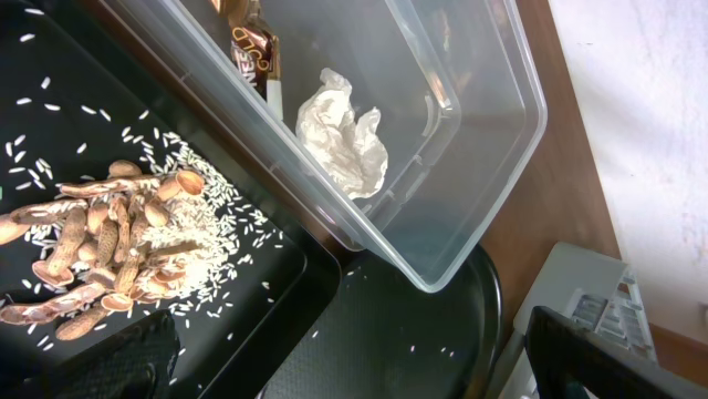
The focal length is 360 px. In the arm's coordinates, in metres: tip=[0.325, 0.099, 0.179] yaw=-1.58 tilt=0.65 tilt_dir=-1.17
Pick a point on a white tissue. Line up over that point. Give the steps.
White tissue: pixel (343, 143)
Where the gripper would land: (198, 202)
Gap right in the picture ≈ 0.092 m
Gap up in the picture ≈ 0.039 m
Picture right, in the arm's axes = (cos(yaw), sin(yaw)) = (cos(-1.58), sin(-1.58)) = (-0.009, -1.000)
Picture up, in the arm's axes = (-sin(yaw), cos(yaw)) = (1.000, -0.009)
Move = gap right × picture right + gap up × picture up = 0.092 × (-0.009, -1.000) + 0.039 × (1.000, -0.009) = (0.038, -0.092) m
Target = tip + move = (0.325, 0.099) + (0.038, -0.092) = (0.363, 0.007) m
Length of the move = √(0.038² + (-0.092)²) = 0.100 m
Lined up already (within 0.02 m)? 0.100 ≥ 0.02, so no
